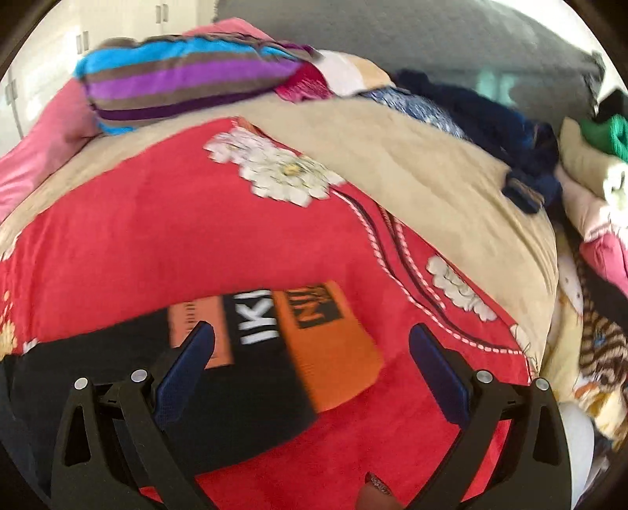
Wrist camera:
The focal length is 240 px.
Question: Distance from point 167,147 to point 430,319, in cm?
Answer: Around 41.7cm, point to point.

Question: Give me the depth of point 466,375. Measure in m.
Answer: I'd say 0.064m.

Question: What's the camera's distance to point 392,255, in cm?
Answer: Depth: 20.6cm.

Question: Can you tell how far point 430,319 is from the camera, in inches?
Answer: 6.7in from the camera.

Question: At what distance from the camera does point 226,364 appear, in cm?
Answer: Around 12.9cm.

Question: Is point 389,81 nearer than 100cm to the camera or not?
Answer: Yes.

